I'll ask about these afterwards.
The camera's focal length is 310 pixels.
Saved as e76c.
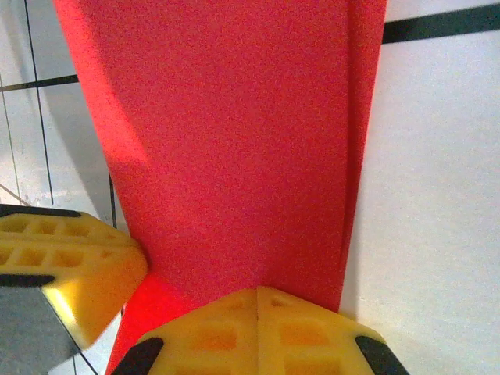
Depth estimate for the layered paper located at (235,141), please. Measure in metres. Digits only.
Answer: 0.088
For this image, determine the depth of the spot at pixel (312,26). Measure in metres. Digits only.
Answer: 0.066
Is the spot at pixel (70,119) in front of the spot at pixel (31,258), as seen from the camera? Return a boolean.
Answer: False
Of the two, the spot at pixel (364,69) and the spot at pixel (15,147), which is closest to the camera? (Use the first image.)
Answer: spot at pixel (364,69)
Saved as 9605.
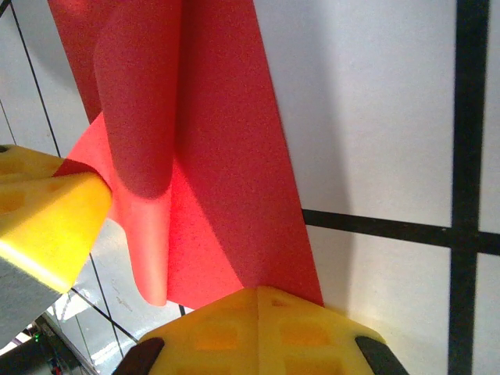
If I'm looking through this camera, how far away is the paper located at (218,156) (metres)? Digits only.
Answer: 0.085
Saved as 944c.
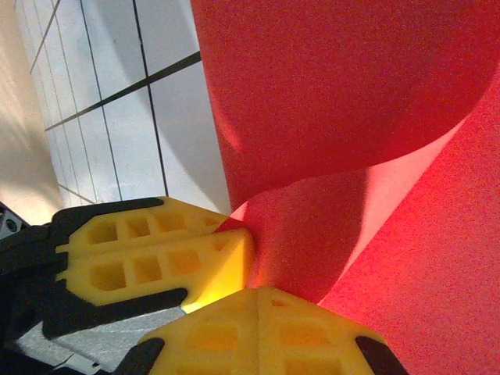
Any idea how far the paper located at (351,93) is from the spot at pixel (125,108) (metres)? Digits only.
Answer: 0.172
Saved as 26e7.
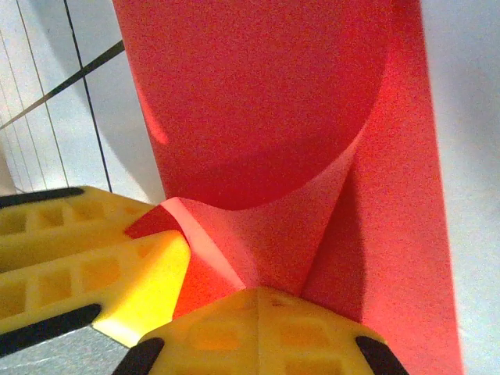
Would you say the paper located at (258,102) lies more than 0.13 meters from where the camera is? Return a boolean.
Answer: False
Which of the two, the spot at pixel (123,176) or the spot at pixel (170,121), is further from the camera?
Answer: spot at pixel (123,176)
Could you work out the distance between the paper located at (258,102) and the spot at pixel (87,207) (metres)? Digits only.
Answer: 0.077
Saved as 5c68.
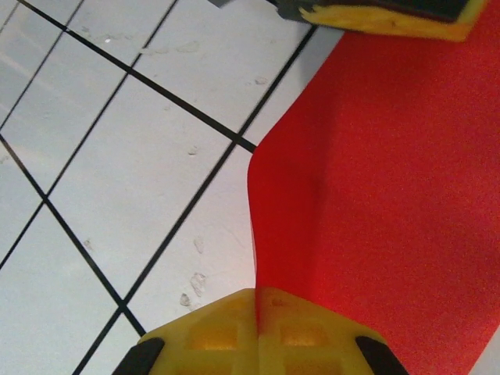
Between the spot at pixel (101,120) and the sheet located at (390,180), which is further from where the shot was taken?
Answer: spot at pixel (101,120)
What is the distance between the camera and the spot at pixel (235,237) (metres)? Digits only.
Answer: 0.136
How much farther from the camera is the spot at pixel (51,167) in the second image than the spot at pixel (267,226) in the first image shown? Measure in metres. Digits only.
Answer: 0.024
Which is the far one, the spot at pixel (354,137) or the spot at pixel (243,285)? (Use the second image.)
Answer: spot at pixel (243,285)
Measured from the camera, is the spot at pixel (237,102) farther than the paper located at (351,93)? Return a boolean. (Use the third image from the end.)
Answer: True
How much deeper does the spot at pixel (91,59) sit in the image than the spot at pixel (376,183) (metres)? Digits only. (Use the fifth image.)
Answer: 0.104
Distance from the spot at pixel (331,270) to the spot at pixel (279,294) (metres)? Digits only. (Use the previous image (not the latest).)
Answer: 0.018
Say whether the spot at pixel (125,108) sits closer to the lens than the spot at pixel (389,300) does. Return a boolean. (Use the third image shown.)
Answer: False
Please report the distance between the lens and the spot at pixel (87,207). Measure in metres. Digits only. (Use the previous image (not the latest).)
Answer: 0.112
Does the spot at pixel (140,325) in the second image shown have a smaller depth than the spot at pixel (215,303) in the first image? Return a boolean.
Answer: False
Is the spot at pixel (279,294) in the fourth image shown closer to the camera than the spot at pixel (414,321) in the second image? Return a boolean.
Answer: False
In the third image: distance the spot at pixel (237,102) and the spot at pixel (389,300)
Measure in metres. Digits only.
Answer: 0.081
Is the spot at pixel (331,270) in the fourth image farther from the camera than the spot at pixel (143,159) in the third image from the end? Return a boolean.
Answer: False
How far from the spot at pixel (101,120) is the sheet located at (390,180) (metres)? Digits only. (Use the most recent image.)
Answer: 0.174
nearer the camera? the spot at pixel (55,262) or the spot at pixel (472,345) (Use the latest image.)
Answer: spot at pixel (472,345)
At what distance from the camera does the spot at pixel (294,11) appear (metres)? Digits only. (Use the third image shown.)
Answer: 0.084
